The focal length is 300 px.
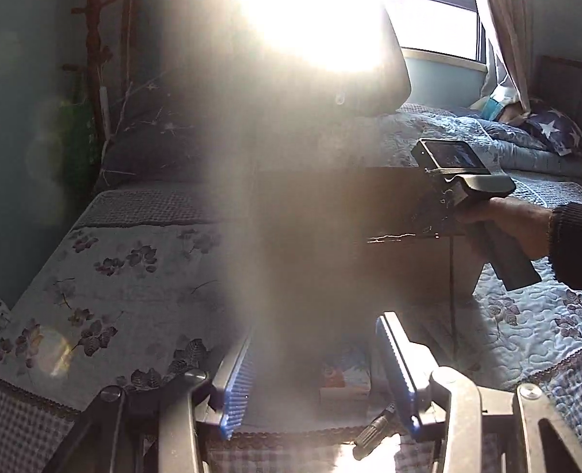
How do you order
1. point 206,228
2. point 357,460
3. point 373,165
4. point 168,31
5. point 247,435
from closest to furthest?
point 357,460
point 247,435
point 206,228
point 373,165
point 168,31

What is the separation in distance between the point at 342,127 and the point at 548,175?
87.1cm

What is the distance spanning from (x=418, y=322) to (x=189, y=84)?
4.158ft

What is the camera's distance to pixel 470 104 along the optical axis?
1.264m

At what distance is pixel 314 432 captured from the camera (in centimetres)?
25.1

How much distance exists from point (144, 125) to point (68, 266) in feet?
2.153

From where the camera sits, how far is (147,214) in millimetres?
660

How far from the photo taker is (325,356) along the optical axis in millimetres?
333

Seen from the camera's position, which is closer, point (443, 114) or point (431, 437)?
point (431, 437)

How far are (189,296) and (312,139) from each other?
0.599m

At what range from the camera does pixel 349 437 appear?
24.1cm

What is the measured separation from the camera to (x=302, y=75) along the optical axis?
1.095 meters

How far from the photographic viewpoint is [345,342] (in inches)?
13.77

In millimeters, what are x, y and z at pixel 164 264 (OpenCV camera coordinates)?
(-229, 49, 503)

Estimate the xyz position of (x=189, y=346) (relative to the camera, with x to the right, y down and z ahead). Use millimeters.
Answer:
(-133, 140, 349)

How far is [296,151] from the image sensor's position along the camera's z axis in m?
0.836

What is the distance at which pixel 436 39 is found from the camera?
3.984ft

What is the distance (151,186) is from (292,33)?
82.0cm

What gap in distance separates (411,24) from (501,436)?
1.715m

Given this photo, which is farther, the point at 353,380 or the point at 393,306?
the point at 393,306

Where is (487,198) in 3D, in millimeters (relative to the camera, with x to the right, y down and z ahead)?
(207, -41, 264)

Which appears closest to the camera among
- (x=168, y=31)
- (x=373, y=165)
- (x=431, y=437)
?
(x=431, y=437)

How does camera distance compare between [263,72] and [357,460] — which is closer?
[357,460]
